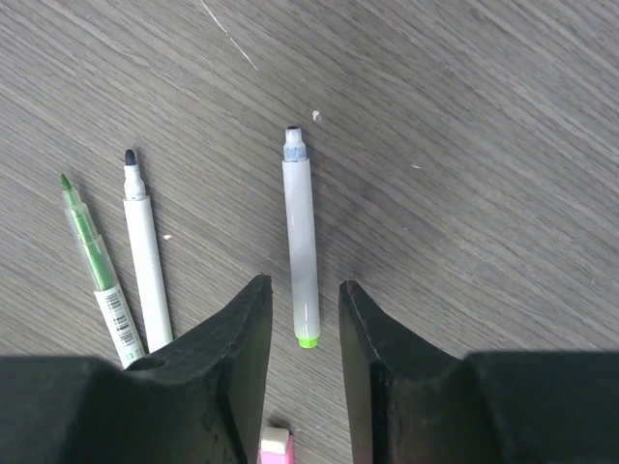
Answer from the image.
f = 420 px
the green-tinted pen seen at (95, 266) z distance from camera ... 15.9 centimeters
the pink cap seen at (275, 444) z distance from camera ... 18.0 centimeters
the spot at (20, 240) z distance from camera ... 17.0 centimeters
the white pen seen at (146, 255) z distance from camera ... 15.7 centimeters
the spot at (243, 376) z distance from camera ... 8.2 centimeters
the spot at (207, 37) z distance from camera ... 13.1 centimeters
